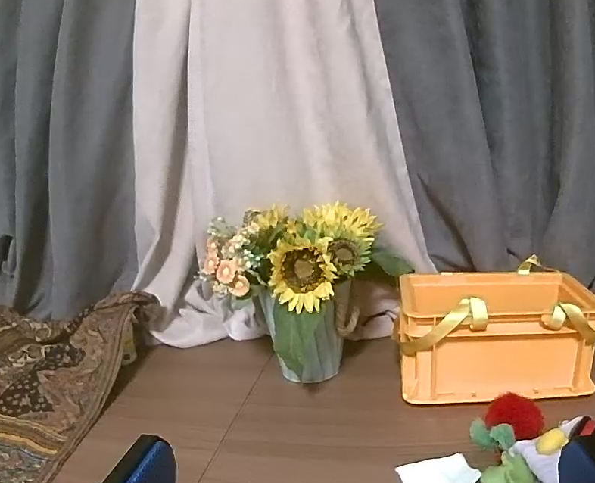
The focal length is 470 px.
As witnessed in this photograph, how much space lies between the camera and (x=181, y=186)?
857 millimetres

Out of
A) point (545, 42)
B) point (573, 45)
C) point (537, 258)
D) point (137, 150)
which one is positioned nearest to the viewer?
point (573, 45)

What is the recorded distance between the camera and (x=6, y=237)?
0.95 metres

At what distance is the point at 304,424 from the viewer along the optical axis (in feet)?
1.93

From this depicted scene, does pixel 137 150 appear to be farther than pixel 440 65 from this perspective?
Yes

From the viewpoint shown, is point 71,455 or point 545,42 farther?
point 545,42

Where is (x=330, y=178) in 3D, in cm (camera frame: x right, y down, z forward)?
(5.4, -10.8, 78.9)

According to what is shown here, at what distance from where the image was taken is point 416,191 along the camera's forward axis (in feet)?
2.72

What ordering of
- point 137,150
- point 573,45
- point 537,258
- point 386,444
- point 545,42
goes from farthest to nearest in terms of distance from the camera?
point 137,150 → point 537,258 → point 545,42 → point 573,45 → point 386,444

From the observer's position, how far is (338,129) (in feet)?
2.47

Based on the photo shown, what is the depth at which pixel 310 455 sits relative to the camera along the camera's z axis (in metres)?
0.52

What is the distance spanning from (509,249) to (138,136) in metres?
0.70

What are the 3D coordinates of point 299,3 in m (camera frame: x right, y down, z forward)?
(-0.010, -0.399, 0.707)

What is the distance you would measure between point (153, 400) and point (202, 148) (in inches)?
16.69

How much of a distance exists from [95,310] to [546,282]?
0.81 m

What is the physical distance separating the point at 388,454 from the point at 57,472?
1.440 ft

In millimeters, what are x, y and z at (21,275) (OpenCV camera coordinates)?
(-627, 54, 918)

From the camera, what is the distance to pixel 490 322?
1.819 ft

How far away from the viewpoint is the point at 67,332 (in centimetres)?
83.4

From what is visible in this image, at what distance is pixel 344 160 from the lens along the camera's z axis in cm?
76.4

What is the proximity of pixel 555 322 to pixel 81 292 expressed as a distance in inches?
34.02

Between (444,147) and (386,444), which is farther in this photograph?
(444,147)

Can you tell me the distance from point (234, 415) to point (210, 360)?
199 mm
